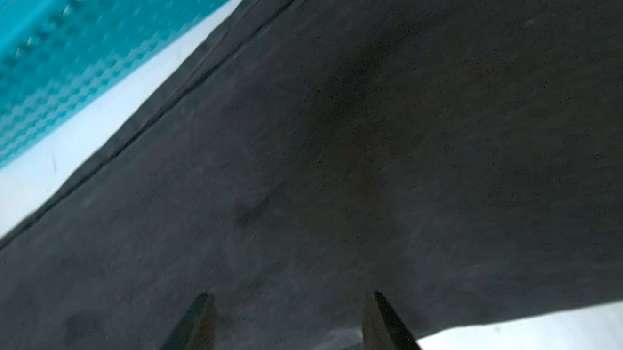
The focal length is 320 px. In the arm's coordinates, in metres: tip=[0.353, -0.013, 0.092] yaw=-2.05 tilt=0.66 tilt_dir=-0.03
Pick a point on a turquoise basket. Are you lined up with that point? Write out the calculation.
Turquoise basket: pixel (20, 3)
Where the gripper would land if lowered straight down: (326, 251)
Gap right in the picture: about -0.086 m
Gap up in the picture: about 0.094 m
Picture right, in the arm's axes = (cos(yaw), sin(yaw)) = (cos(-2.05), sin(-2.05)) = (-0.461, -0.887)
Picture up, in the arm's axes = (-sin(yaw), cos(yaw)) = (0.887, -0.461)
Move = gap right * picture right + gap up * picture up = -0.086 * (-0.461, -0.887) + 0.094 * (0.887, -0.461) = (0.123, 0.033) m
New position = tip + move = (0.353, -0.013) + (0.123, 0.033) = (0.476, 0.020) m
Distance to move = sqrt(0.123^2 + 0.033^2) = 0.127 m
Lined up (within 0.02 m)? 0.127 >= 0.02, so no
